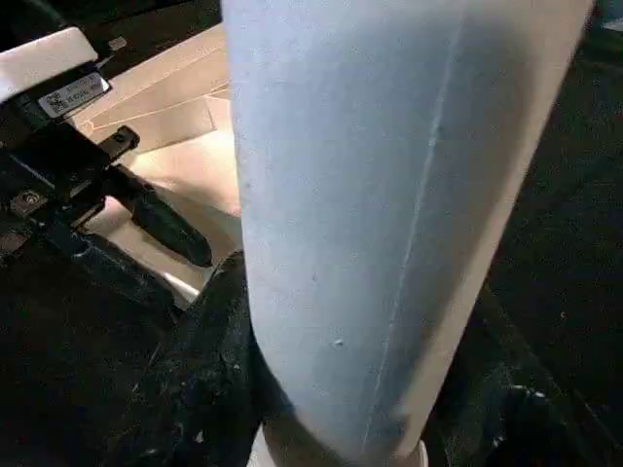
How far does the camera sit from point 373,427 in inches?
2.88

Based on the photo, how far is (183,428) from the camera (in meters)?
0.053

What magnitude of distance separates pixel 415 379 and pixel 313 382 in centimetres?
1.8

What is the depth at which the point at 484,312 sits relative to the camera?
2.82 inches

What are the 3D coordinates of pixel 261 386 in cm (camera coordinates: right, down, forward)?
(-1.0, 2.9, 7.6)

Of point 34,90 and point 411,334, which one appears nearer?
point 411,334

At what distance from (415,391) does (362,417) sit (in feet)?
0.036

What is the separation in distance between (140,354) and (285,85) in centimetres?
18.4

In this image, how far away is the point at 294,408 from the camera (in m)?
0.074

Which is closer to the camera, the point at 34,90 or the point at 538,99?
the point at 538,99

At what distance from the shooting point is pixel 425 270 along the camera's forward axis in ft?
0.180

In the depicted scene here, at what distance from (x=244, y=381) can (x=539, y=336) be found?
0.574 ft

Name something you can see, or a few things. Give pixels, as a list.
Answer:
- small label (73,89)

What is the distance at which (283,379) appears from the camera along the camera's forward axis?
0.233 feet

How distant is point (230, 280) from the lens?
0.256ft

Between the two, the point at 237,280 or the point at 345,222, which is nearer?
the point at 345,222

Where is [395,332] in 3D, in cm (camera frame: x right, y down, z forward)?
(1.3, 1.5, 6.0)

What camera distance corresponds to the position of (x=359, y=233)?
0.052 metres
